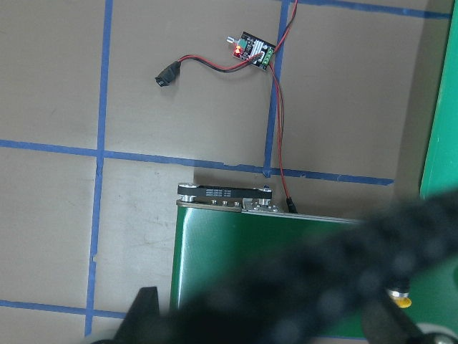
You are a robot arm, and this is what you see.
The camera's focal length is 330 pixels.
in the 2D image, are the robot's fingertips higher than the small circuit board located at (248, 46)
No.
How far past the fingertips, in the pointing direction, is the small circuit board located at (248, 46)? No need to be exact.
0.32m.
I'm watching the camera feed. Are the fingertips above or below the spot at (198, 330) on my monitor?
Above.
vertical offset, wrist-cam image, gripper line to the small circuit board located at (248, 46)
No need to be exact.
Up by 0.20m.
